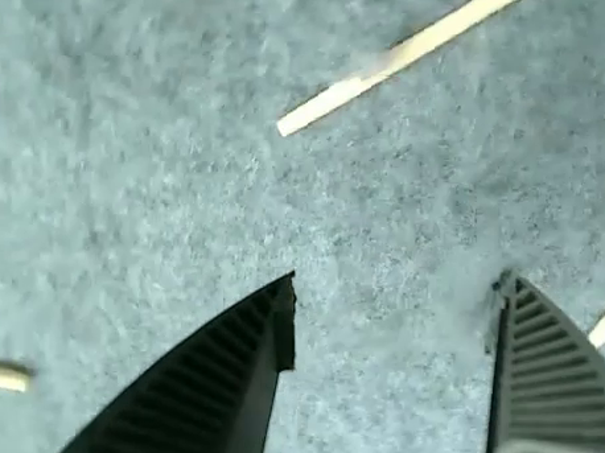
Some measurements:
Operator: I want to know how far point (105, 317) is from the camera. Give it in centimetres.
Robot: ~17.9 cm
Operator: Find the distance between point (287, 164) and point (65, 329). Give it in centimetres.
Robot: ~8.2 cm
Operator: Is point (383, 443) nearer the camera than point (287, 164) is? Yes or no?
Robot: No
